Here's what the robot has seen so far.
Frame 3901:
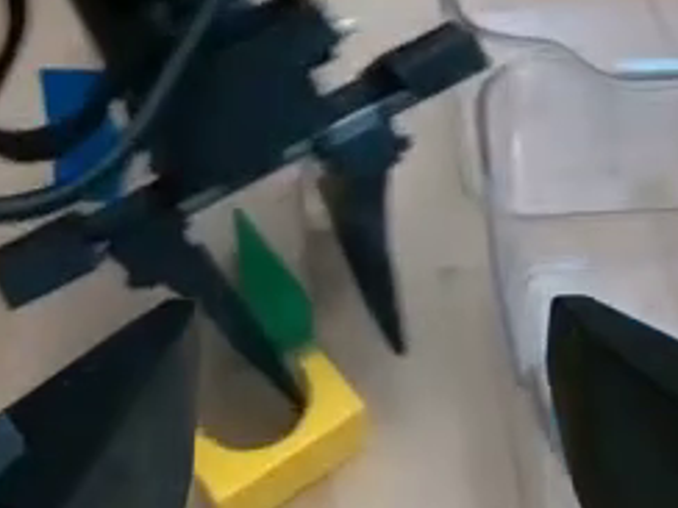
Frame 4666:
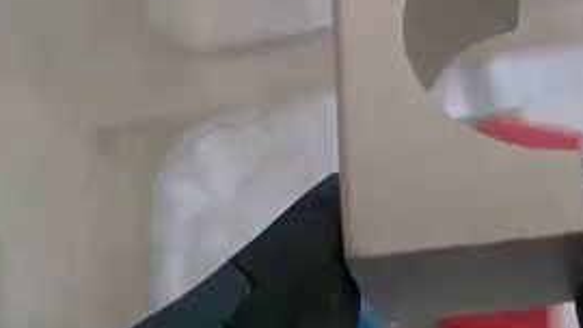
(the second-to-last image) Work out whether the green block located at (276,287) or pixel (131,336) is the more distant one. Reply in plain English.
The more distant is the green block located at (276,287).
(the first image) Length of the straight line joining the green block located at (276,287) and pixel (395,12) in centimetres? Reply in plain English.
Roughly 21.6 cm.
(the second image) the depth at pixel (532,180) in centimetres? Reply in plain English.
Depth: 8.3 cm.
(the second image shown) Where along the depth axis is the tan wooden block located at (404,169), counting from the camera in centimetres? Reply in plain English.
Looks like 8.7 cm.
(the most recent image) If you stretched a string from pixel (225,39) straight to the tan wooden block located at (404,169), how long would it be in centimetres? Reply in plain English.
16.7 cm or so.
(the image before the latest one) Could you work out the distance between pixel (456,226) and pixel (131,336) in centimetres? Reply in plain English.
It comes to 31.5 cm.
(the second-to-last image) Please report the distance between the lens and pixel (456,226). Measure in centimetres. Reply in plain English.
That's 40.0 cm.
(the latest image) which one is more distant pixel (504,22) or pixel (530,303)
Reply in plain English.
Pixel (504,22) is the farther one.
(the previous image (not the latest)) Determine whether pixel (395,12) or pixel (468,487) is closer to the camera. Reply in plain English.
Pixel (468,487).
